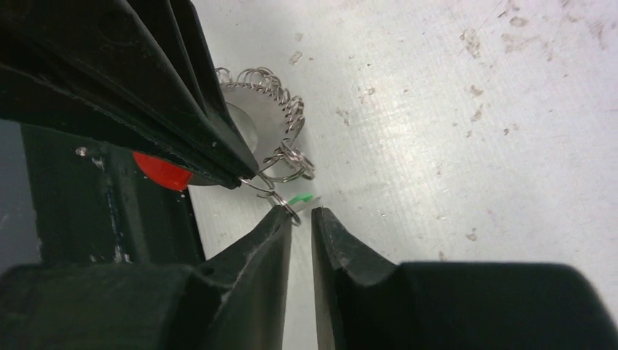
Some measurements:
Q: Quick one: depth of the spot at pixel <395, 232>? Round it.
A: Estimated at 21 cm.
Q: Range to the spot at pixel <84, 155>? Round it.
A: 26 cm or so.
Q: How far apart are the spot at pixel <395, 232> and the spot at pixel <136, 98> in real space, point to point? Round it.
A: approx 17 cm
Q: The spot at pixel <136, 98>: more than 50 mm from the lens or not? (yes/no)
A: Yes.
